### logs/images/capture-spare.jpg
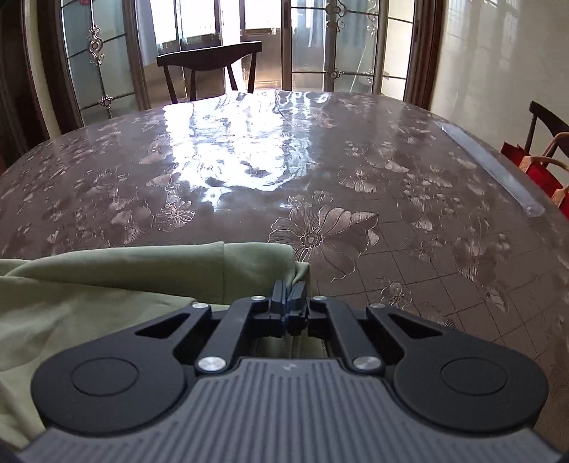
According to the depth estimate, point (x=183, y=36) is 251.0 cm from the camera.
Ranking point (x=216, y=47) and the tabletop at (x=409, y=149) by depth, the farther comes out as point (x=216, y=47).
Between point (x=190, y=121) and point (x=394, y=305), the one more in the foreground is point (x=394, y=305).
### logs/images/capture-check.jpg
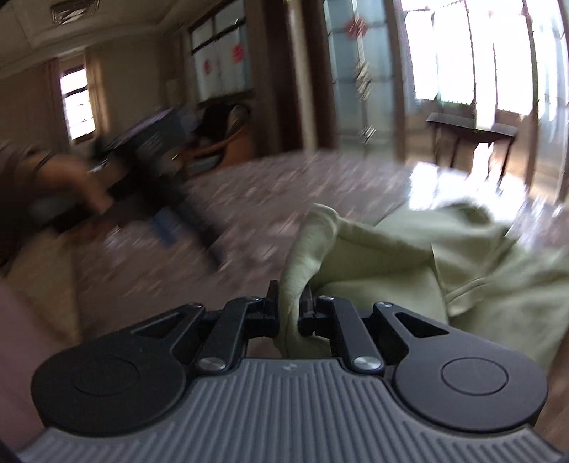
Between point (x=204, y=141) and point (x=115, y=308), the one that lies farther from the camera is point (x=204, y=141).
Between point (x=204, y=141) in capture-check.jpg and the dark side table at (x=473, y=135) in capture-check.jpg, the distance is 290.5 cm.
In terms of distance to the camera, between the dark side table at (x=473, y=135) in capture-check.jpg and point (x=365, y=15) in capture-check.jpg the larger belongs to point (x=365, y=15) in capture-check.jpg.
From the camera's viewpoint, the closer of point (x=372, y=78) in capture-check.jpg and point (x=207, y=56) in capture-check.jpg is point (x=372, y=78) in capture-check.jpg.
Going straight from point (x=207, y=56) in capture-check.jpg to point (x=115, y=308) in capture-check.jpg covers 514.3 cm.
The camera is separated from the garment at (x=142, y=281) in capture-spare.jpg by 15.6 cm.
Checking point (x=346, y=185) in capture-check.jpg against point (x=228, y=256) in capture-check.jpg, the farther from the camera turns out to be point (x=346, y=185) in capture-check.jpg.
